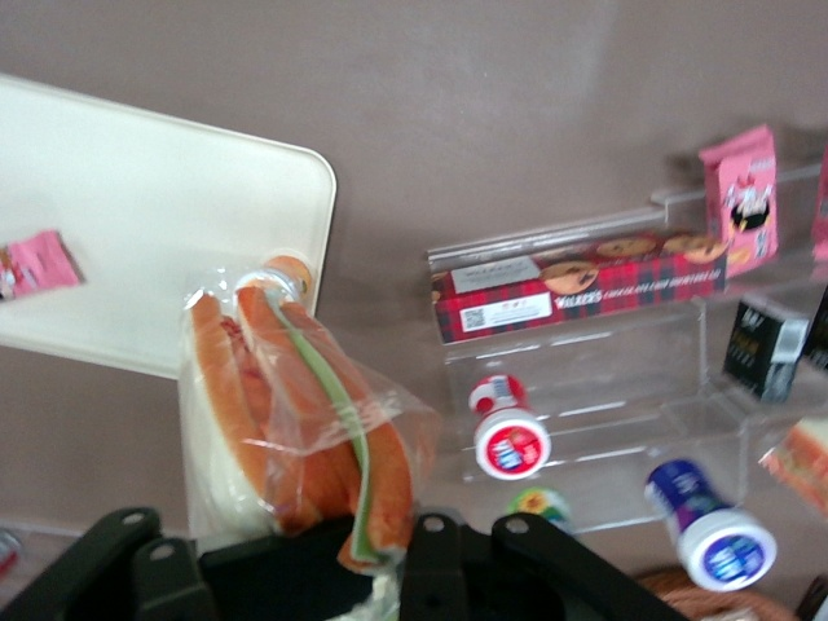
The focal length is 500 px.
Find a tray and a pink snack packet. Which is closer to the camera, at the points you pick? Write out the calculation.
Tray: pixel (157, 199), depth ≈ 48.7 cm
Pink snack packet: pixel (740, 167), depth ≈ 41.7 cm
Depths: 41.7 < 48.7
Closer to the camera: pink snack packet
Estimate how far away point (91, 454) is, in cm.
57.5
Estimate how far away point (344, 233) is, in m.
0.50
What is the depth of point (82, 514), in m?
0.60
